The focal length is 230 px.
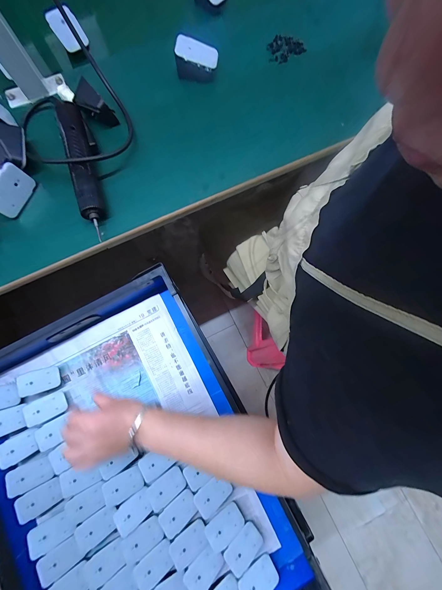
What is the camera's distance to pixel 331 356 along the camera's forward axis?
0.222 m

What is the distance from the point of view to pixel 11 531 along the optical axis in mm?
398

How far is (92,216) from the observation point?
0.338m

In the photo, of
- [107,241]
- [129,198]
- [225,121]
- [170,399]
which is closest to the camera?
[107,241]

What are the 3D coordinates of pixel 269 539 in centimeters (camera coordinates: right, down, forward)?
(9.3, 46.1, 44.3)

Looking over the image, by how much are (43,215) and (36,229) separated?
2.9 centimetres

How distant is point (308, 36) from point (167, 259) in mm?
822

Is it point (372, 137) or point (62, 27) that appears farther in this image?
point (62, 27)

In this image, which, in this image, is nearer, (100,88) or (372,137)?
(372,137)

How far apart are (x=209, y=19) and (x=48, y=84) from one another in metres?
0.321

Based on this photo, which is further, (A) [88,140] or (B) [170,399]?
(B) [170,399]

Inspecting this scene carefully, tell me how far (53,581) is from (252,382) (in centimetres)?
73.8

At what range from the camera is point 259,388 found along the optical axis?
0.987 m

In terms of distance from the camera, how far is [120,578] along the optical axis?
40.6cm

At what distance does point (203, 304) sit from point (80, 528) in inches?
31.78

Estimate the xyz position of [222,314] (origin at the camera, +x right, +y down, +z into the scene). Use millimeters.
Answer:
(6, 89, 1066)

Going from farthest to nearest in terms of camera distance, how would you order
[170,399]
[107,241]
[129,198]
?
[170,399] → [129,198] → [107,241]

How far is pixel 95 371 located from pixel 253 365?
2.170 ft

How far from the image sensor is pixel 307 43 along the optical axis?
437 millimetres

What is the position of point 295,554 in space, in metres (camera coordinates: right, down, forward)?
(0.137, 0.478, 0.432)

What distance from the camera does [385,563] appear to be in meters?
0.886

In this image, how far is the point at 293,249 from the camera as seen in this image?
29.1 cm

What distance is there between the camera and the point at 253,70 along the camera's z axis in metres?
0.431
